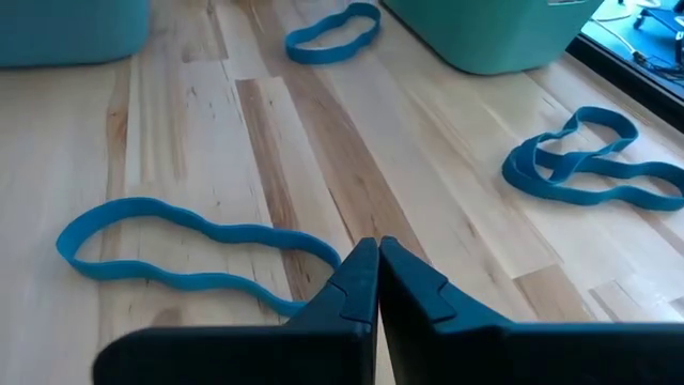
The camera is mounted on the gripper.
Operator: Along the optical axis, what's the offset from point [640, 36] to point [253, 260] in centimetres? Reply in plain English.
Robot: -251.4 centimetres.
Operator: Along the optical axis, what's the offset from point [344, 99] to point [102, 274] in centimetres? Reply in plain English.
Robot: -13.4 centimetres.
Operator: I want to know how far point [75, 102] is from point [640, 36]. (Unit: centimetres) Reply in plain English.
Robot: Estimated: 370.0 centimetres.
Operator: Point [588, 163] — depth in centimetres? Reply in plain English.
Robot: 28.3 centimetres.
